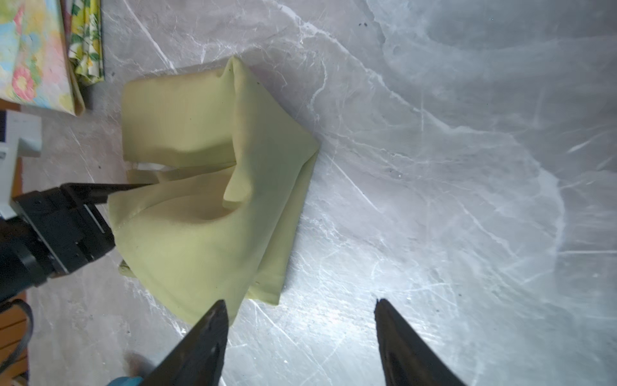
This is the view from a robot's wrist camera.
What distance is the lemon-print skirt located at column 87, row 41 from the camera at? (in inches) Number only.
11.7

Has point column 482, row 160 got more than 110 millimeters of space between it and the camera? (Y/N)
Y.

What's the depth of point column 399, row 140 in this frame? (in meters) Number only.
0.174

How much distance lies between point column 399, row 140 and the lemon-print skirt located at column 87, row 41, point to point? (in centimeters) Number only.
42.1

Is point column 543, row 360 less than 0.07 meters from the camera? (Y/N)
N.

